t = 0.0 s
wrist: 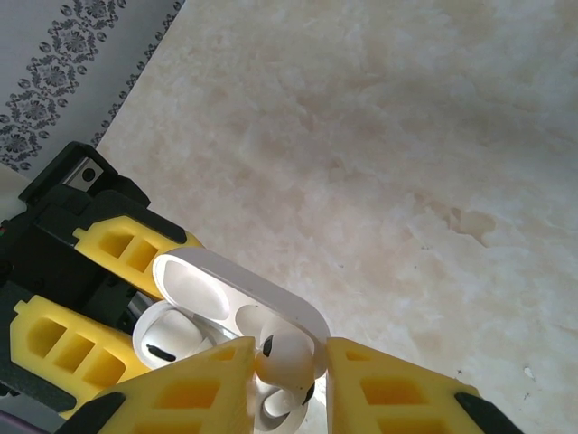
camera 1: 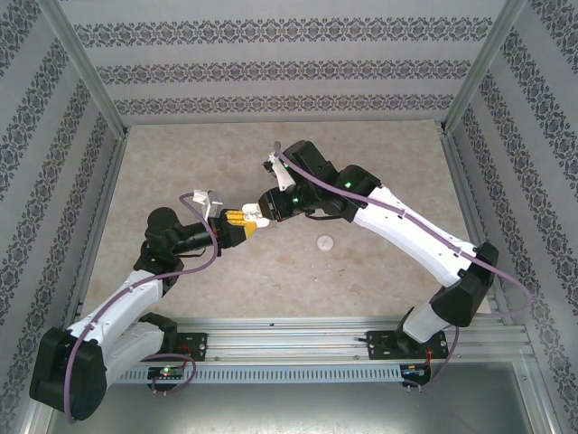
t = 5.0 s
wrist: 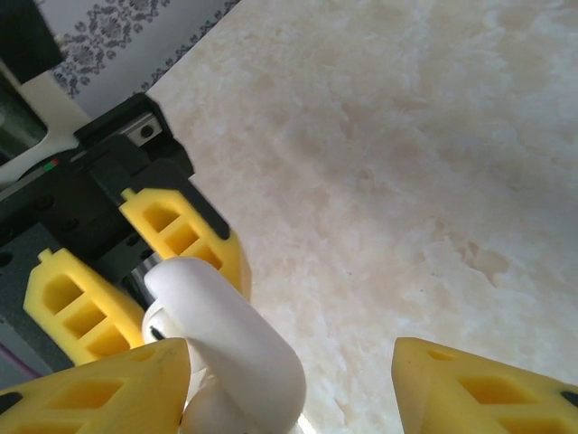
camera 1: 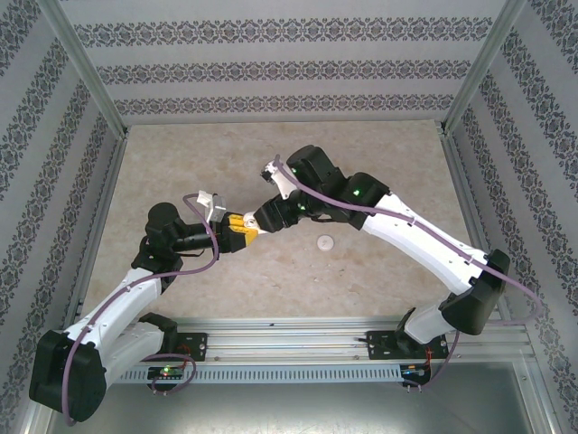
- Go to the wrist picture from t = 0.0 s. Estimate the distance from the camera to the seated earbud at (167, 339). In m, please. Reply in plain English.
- Estimated at 0.109 metres.
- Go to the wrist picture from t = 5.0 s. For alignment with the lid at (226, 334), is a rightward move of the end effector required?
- No.
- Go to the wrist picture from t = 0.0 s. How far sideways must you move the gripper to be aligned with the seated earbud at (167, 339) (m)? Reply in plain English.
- Estimate: 0.038 metres to the left.
